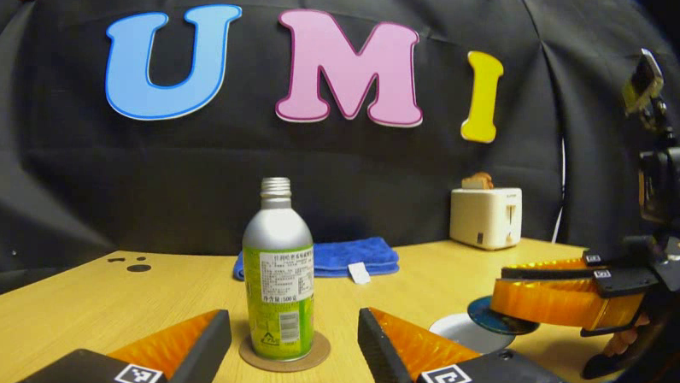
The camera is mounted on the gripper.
* **closer to viewer the spot at pixel x=67, y=162 vs the spot at pixel x=281, y=273:** The spot at pixel x=281, y=273
* **farther from lens, the spot at pixel x=469, y=75 or the spot at pixel x=335, y=338:** The spot at pixel x=469, y=75
* **distance from the spot at pixel x=335, y=338 to the spot at pixel x=281, y=273:** 129 mm
* **camera range to the spot at pixel x=219, y=179:** 541 mm
